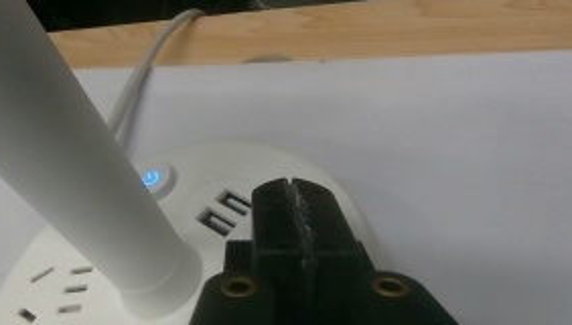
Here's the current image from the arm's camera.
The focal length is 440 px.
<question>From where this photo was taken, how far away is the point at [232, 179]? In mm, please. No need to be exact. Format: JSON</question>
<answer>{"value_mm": 142}</answer>
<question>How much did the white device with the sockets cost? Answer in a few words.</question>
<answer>Can't tell from the photo.</answer>
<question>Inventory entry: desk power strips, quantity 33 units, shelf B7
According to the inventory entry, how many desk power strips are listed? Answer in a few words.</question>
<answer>33 units</answer>
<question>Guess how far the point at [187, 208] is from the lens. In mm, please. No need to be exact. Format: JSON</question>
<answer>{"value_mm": 136}</answer>
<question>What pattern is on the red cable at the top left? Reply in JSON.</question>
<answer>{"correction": "The cable is not red; it is white or light grey.", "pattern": "none visible"}</answer>
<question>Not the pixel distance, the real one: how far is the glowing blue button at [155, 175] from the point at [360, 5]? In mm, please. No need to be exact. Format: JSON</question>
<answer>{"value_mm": 220}</answer>
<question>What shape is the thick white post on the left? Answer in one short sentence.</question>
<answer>It is a cylinder.</answer>
